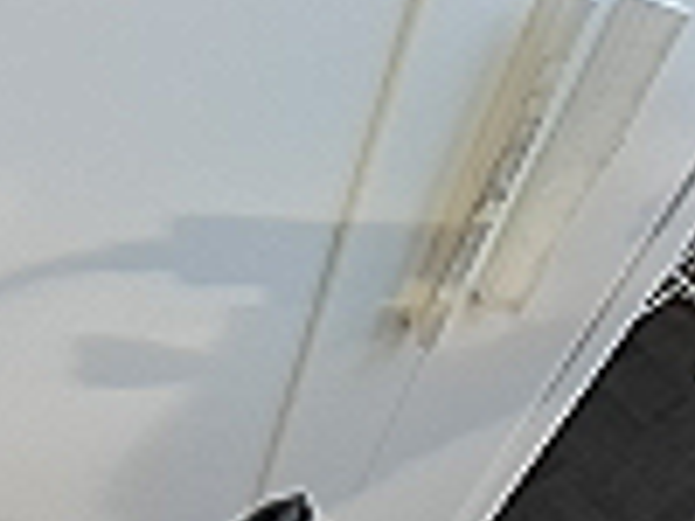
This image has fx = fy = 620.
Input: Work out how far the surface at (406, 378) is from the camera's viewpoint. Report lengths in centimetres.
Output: Around 46.9 centimetres.
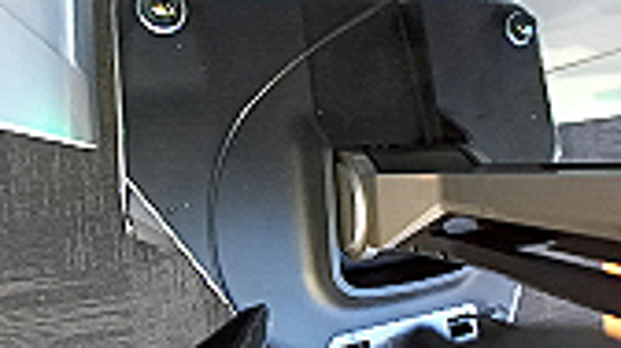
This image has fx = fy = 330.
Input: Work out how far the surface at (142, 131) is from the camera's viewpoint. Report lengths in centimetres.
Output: Around 36.8 centimetres.
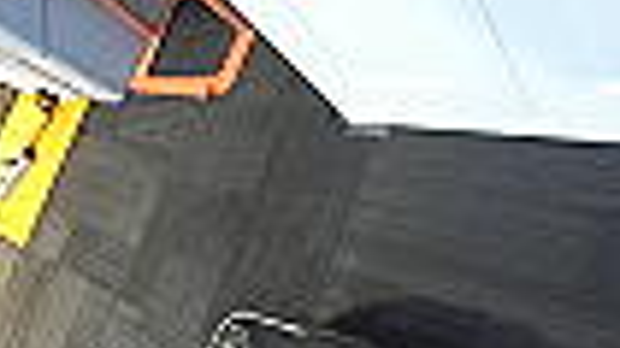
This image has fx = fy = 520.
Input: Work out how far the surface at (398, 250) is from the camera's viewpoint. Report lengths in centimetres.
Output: Around 105.2 centimetres.
